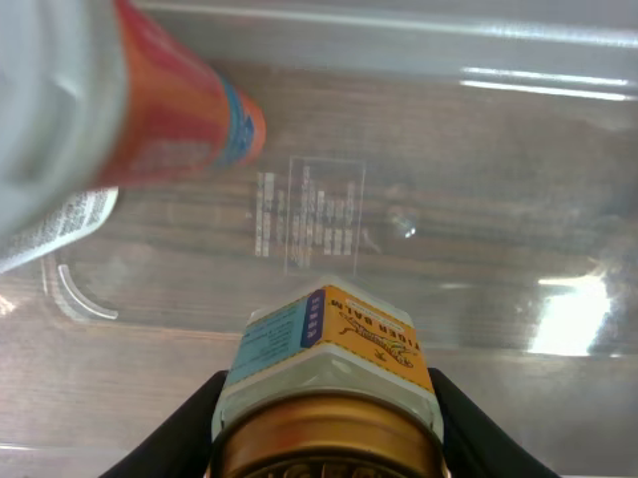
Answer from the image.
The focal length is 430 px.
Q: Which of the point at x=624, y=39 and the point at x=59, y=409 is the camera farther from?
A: The point at x=59, y=409.
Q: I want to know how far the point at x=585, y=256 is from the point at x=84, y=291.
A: About 21.5 cm.
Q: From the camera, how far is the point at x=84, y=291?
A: About 18.8 cm.
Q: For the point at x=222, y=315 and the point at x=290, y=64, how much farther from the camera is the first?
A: About 2.7 cm.
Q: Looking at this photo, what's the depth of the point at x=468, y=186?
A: About 17.3 cm.
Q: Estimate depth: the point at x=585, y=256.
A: About 17.9 cm.
